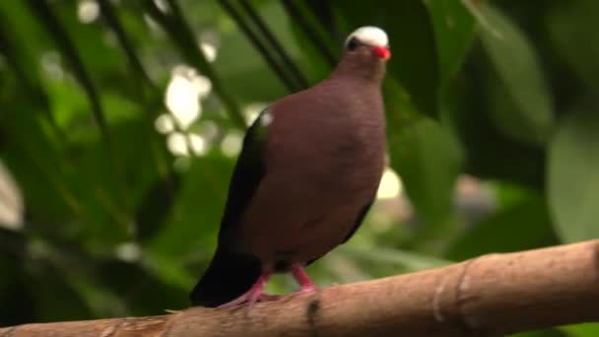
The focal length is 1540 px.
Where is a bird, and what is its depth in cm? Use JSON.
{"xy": [301, 177], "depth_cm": 103.4}
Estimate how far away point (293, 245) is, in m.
1.08
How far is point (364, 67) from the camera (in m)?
1.06
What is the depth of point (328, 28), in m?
1.18
